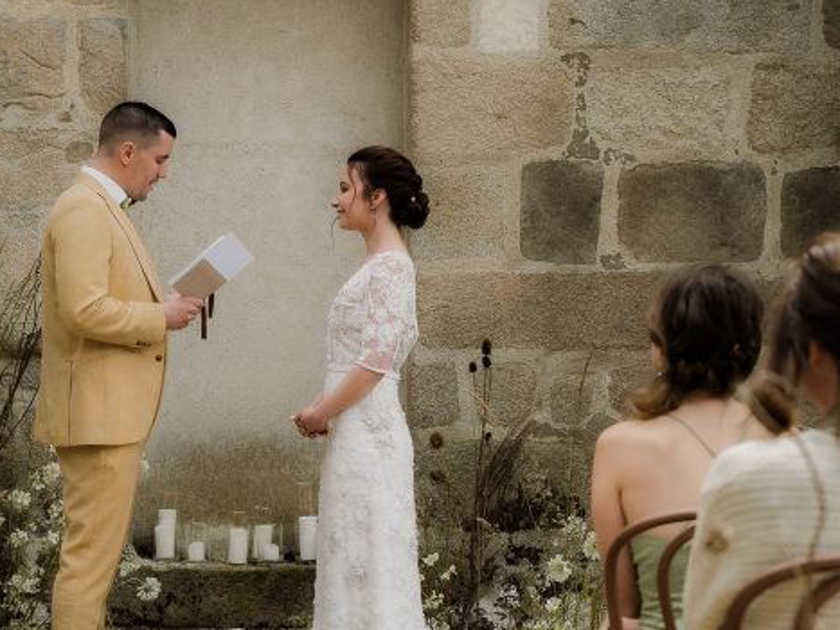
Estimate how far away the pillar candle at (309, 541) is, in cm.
631.2
